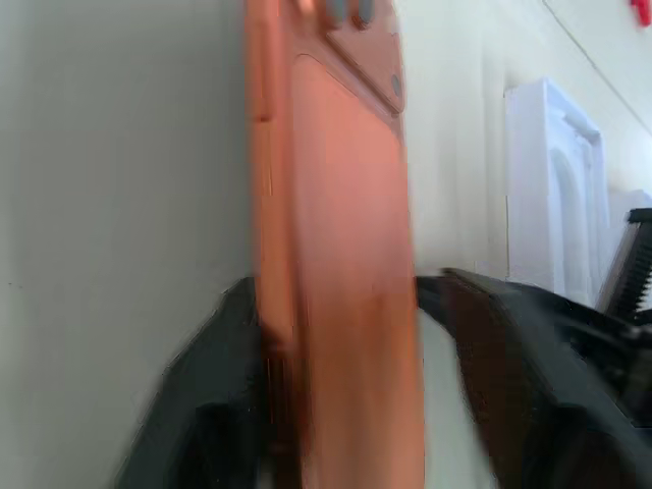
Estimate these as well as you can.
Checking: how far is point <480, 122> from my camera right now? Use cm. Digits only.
20.5
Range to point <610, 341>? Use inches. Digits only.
6.0
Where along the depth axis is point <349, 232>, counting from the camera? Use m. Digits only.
0.103
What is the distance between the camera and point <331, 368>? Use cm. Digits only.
8.3
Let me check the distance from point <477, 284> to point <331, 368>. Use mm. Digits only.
37
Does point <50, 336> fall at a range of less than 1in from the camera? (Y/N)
N
